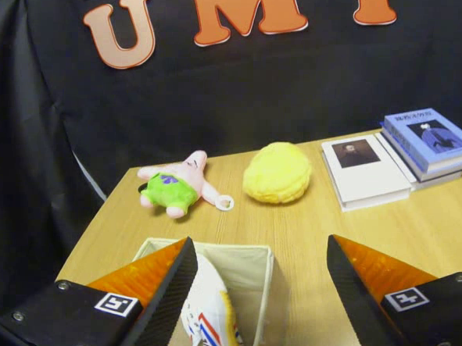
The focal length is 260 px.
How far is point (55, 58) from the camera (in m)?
0.76
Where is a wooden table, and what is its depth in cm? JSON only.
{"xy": [456, 227], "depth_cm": 35.2}
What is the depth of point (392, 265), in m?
0.10
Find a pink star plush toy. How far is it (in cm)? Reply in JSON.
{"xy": [179, 183], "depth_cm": 56.5}
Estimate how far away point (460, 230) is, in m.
0.34
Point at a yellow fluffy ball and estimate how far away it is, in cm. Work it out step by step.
Position in the image: (277, 172)
Opposite edges: (244, 173), (310, 173)
Size in pixels = 310 - 244 = 66 px
Real size ≈ 14.4 cm
Depth = focal length * real size / size in pixels = 260 * 14.4 / 66 = 56.7 cm
